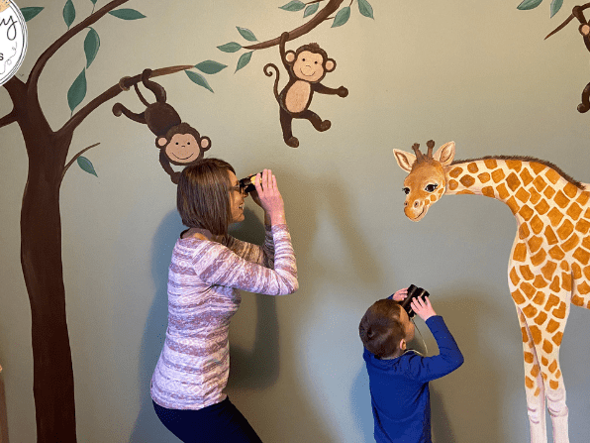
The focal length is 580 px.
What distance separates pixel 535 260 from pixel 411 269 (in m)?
0.50

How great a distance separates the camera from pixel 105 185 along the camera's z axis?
2.31 metres

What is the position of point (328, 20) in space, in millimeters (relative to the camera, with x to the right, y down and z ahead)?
(131, -798, 2271)

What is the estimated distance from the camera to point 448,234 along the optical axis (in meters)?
2.36

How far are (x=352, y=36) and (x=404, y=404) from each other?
1.41 meters

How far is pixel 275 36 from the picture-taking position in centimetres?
228

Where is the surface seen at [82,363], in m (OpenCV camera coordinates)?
(-0.88, 0.58, 2.38)

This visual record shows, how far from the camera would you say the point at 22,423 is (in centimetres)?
239

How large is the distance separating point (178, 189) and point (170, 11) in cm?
76

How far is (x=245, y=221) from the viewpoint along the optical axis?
235cm

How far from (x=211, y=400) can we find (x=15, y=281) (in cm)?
98

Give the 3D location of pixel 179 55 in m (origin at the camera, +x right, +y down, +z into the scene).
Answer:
(-0.46, -0.66, 2.28)

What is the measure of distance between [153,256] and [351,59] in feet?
3.69

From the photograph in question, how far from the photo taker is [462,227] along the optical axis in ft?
7.74

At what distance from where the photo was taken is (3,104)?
90.0 inches

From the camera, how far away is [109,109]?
2289 millimetres

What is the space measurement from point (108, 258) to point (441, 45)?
62.8 inches

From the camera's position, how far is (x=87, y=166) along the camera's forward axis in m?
2.30
